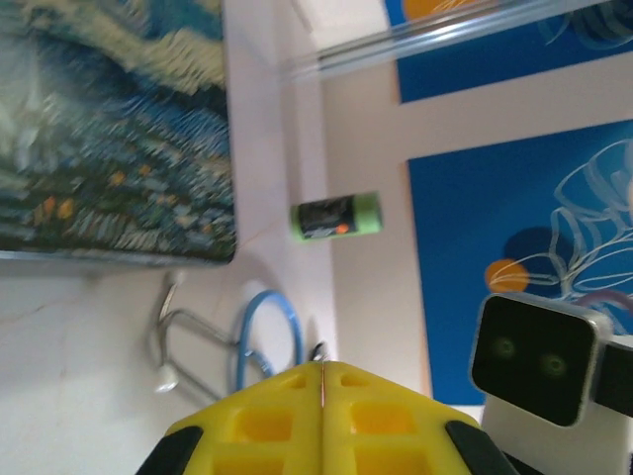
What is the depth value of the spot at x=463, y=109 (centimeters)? Maybe 69.2 cm.
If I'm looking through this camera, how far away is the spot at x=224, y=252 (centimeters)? Roughly 18.6 cm.
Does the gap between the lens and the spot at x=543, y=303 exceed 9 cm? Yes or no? yes
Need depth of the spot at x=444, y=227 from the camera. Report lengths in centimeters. It's about 66.2 cm away.
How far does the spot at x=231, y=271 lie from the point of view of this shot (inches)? Roughly 13.7 in from the viewpoint.
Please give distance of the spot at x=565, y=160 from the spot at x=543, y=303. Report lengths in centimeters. Best guess: 58.0 cm.
